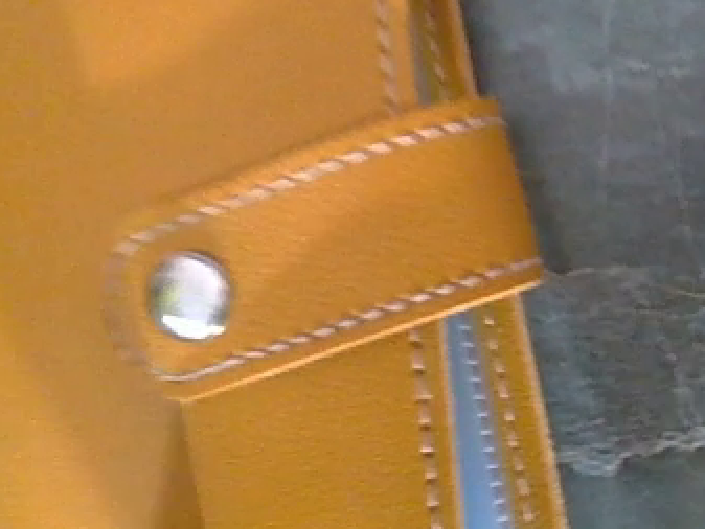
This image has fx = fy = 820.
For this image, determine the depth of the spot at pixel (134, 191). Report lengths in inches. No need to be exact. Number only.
4
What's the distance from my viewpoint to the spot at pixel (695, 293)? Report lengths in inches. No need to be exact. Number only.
4
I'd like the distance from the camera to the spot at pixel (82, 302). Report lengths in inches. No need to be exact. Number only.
4
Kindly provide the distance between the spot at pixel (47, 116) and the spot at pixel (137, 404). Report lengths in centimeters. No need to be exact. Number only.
4
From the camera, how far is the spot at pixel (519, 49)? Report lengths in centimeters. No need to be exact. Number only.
10
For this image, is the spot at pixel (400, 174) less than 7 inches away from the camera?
yes
